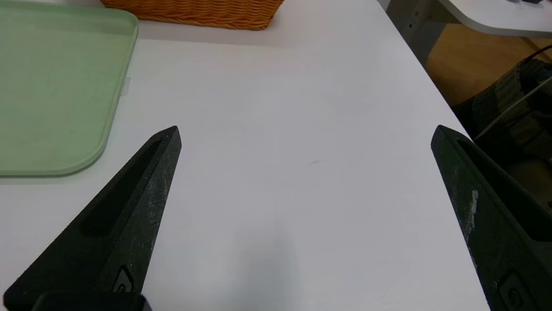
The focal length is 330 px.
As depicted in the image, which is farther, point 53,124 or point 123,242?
point 53,124

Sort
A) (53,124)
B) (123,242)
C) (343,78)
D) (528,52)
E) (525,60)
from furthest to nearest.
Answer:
(528,52) > (525,60) > (343,78) > (53,124) > (123,242)

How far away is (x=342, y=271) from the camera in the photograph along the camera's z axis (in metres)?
0.26

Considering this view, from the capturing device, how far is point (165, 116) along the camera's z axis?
0.34 m

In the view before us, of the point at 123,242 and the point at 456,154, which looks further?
the point at 456,154

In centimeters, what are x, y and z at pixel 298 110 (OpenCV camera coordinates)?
(2.5, -5.0, 37.2)

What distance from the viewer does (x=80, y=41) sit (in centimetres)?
38.8

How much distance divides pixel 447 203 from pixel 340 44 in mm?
275

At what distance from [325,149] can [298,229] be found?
98 mm

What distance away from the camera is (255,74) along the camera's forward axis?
403 millimetres

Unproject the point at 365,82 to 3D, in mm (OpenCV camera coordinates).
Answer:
(117, -96, 429)

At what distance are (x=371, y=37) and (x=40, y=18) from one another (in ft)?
1.49

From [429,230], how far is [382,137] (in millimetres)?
114

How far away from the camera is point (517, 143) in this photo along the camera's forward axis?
1.19 m

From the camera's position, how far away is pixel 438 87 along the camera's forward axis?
5.729 feet

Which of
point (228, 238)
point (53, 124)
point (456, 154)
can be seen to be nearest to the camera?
point (456, 154)

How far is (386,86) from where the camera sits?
0.43m

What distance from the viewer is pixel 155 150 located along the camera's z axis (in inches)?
4.06

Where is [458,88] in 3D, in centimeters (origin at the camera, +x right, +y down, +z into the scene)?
(99.1, -36.5, 177.6)

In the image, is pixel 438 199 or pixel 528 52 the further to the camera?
pixel 528 52

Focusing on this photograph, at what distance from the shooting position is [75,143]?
29.5 centimetres

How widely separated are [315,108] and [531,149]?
1175 mm

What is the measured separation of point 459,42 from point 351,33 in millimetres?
2013
